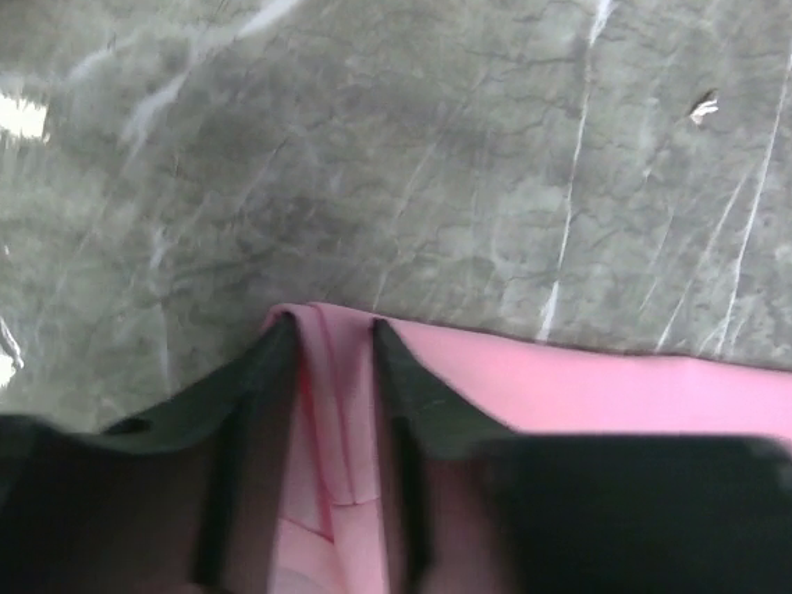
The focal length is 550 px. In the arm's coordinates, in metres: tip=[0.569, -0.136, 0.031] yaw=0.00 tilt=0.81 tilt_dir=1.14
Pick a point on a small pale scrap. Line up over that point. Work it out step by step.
Small pale scrap: pixel (707, 103)
Where the gripper would land: (324, 322)
Error right in the picture ≈ 0.148 m
Error up in the picture ≈ 0.069 m
Picture right, in the arm's axes = (cos(yaw), sin(yaw)) = (cos(0.00), sin(0.00)) = (1.000, 0.000)
Picture up, in the arm's axes = (-sin(yaw), cos(yaw)) = (0.000, 1.000)
Move = error right × picture right + error up × picture up = 0.148 × (1.000, 0.000) + 0.069 × (0.000, 1.000) = (0.148, 0.069) m
Goal = tip + move = (0.569, -0.136) + (0.148, 0.069) = (0.717, -0.067) m
Distance to move = √(0.148² + 0.069²) = 0.163 m
Lined up to begin with (within 0.02 m)? 0.163 ≥ 0.02, so no
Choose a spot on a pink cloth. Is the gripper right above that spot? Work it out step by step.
Pink cloth: pixel (540, 388)
Where the gripper would land: (324, 322)
Error right in the picture ≈ 0.084 m
Error up in the picture ≈ -0.034 m
Picture right, in the arm's axes = (cos(yaw), sin(yaw)) = (cos(0.00), sin(0.00)) = (1.000, 0.000)
Picture up, in the arm's axes = (-sin(yaw), cos(yaw)) = (0.000, 1.000)
Move = error right × picture right + error up × picture up = 0.084 × (1.000, 0.000) + (-0.034) × (0.000, 1.000) = (0.084, -0.034) m
Goal = tip + move = (0.569, -0.136) + (0.084, -0.034) = (0.653, -0.170) m
Distance to move = √(0.084² + (-0.034)²) = 0.091 m
Lined up (within 0.02 m)? 0.091 ≥ 0.02, so no
